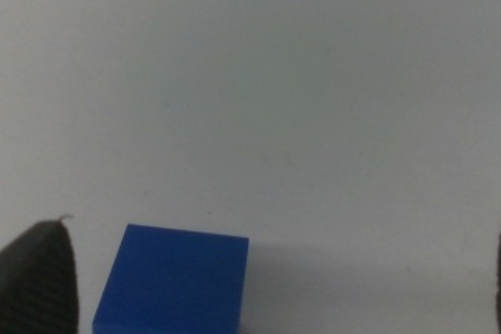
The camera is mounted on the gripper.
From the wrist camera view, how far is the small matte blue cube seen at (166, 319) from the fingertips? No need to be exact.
15 centimeters.

